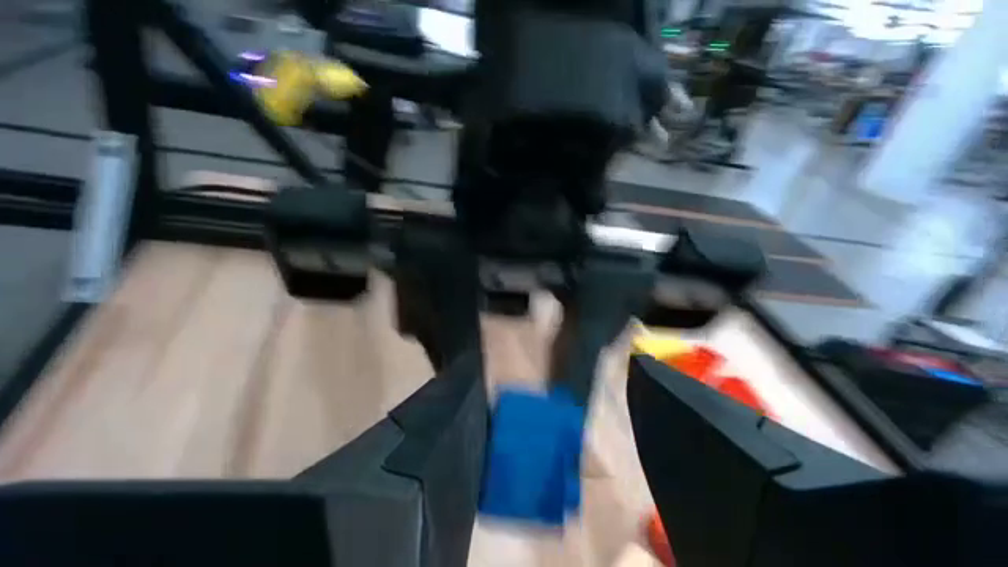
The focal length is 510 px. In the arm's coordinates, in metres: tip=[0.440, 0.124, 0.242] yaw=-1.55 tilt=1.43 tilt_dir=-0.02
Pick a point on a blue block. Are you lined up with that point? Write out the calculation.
Blue block: at (528, 454)
Where the gripper would land if lowered straight down: (532, 456)
Offset right in the image ~ -0.001 m
Offset up in the image ~ 0.001 m
Image right, in the arm's axes = (cos(yaw), sin(yaw)) = (cos(-1.55), sin(-1.55)) = (0.021, -1.000)
Image up, in the arm's axes = (-sin(yaw), cos(yaw)) = (1.000, 0.021)
Move = offset right * image right + offset up * image up = -0.001 * (0.021, -1.000) + 0.001 * (1.000, 0.021) = (0.001, 0.001) m
Goal = tip + move = (0.440, 0.124) + (0.001, 0.001) = (0.441, 0.125) m
Distance to move = sqrt(0.001**2 + 0.001**2) = 0.001 m
Lined up (within 0.02 m)? 0.001 < 0.02, so yes
